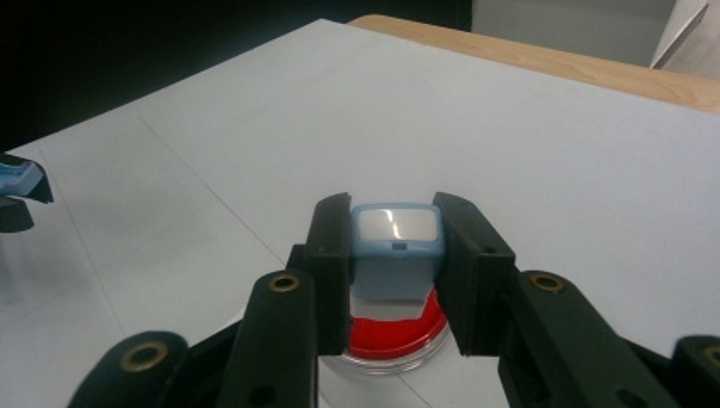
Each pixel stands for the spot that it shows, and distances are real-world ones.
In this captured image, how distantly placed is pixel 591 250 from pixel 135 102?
0.466 m

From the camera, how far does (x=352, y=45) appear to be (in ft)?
1.498

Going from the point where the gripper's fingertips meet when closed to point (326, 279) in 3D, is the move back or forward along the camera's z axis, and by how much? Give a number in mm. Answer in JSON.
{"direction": "back", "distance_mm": 39}

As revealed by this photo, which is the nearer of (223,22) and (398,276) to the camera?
(398,276)

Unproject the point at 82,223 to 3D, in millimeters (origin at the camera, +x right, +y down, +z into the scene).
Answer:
(-213, 15, 282)

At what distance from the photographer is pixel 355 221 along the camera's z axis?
8.9 cm

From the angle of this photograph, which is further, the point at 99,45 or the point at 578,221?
the point at 99,45

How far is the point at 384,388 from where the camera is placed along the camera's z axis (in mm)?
167

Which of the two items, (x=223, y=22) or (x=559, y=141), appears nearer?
(x=559, y=141)

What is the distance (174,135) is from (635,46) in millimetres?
1561

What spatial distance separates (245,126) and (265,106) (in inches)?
1.47

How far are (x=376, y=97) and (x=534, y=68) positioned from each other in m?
0.178

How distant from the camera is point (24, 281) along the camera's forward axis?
24.6 cm

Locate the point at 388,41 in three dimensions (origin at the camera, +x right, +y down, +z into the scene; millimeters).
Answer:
(35, -198, 450)

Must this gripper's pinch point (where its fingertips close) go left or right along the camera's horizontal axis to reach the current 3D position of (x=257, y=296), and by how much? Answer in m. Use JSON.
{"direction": "left", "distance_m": 0.027}

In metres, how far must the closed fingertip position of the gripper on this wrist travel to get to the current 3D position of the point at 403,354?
0.079

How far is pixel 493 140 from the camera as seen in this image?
28.6 cm

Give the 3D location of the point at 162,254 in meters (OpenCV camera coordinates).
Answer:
(-0.133, 0.034, 0.247)

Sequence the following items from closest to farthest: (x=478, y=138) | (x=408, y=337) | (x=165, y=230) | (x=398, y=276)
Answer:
(x=398, y=276)
(x=408, y=337)
(x=165, y=230)
(x=478, y=138)

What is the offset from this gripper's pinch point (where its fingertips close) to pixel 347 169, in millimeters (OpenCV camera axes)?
(-18, -33, 172)

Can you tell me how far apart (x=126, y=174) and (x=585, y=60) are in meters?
0.471

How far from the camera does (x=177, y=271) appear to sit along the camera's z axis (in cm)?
23.5

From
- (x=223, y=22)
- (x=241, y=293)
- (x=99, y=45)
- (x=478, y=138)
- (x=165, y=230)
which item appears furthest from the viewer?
(x=223, y=22)

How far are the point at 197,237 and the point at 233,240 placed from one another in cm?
2.8

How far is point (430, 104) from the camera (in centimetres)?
33.4

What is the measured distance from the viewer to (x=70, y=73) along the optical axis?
42.1 cm

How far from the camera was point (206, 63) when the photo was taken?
52.2 cm
